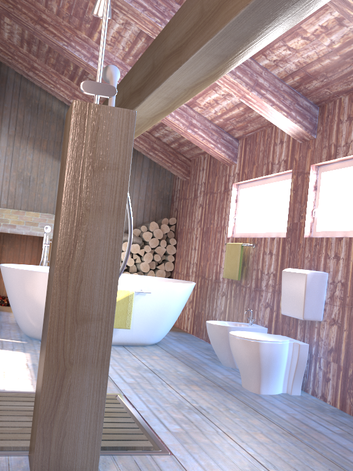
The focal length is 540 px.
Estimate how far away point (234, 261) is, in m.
5.384
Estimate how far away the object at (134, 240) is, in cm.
741.6
